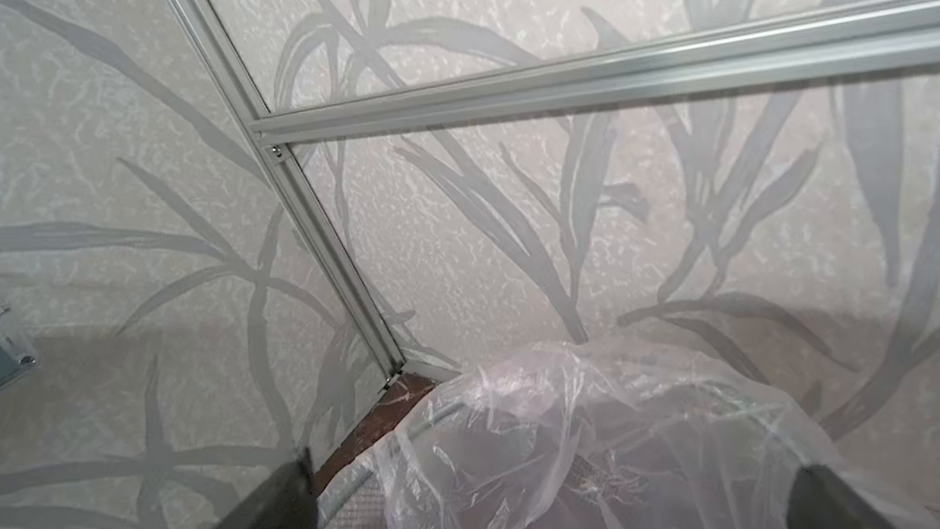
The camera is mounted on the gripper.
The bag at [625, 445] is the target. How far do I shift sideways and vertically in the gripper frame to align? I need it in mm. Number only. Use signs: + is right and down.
(45, 152)
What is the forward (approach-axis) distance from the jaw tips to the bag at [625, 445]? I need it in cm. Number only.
12.9
